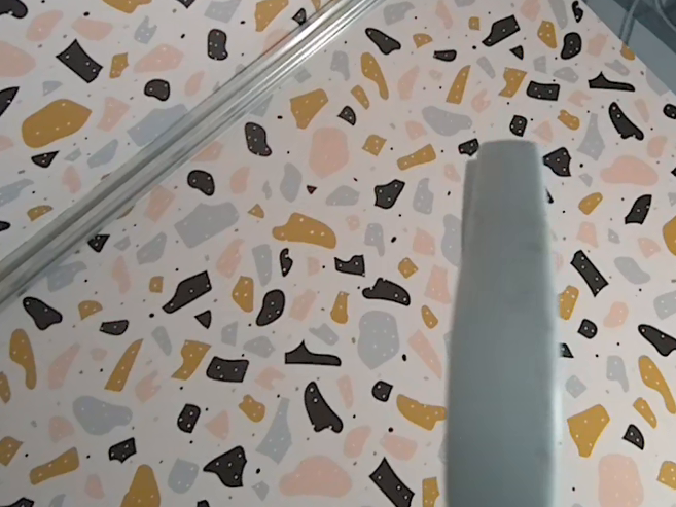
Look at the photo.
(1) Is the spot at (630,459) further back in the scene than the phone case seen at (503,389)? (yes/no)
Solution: yes
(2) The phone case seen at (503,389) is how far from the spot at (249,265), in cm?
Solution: 80.5 centimetres
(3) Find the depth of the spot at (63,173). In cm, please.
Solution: 84.0 centimetres
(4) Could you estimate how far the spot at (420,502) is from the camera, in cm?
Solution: 75.7 centimetres
